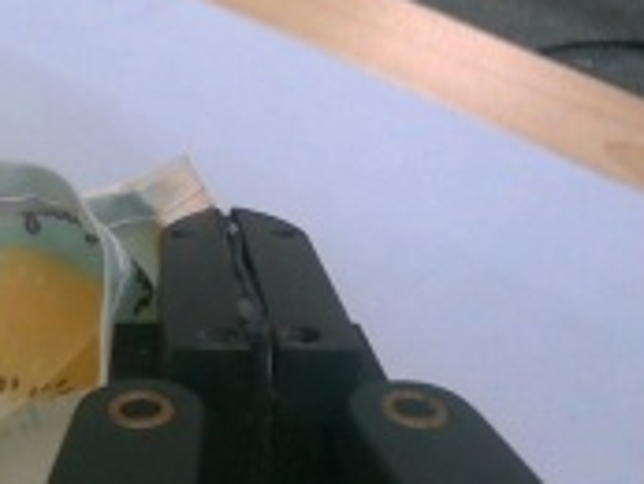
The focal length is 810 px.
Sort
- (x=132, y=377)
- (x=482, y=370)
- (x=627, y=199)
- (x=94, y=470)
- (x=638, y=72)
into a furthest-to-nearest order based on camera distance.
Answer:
(x=638, y=72) > (x=627, y=199) > (x=482, y=370) > (x=132, y=377) > (x=94, y=470)

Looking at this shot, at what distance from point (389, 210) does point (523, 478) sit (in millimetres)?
206

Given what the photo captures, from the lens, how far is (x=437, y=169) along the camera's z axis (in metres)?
0.282

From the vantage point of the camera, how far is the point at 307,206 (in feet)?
0.862

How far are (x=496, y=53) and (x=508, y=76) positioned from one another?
1.2cm

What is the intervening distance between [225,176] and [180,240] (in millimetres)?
147

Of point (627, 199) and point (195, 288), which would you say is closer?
point (195, 288)

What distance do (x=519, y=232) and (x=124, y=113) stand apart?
0.134 meters

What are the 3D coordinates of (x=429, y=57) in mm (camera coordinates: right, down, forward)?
(41, -73, 332)

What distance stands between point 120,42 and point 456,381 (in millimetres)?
156

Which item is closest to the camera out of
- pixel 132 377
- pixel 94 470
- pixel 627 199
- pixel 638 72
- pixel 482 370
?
pixel 94 470

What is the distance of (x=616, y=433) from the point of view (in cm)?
25.4

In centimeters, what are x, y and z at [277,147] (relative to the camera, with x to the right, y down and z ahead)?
(-1.6, -3.1, 27.1)

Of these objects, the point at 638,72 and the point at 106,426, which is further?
the point at 638,72

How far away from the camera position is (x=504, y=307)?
263mm

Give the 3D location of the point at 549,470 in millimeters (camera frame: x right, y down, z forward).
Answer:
(61, 64, 243)

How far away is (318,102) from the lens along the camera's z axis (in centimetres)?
28.4

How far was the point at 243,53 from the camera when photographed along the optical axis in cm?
28.6

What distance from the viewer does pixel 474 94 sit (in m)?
0.328

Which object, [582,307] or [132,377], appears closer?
[132,377]

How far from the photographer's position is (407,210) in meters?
0.272

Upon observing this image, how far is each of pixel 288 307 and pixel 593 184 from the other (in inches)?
8.91

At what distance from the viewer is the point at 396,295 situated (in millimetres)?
256
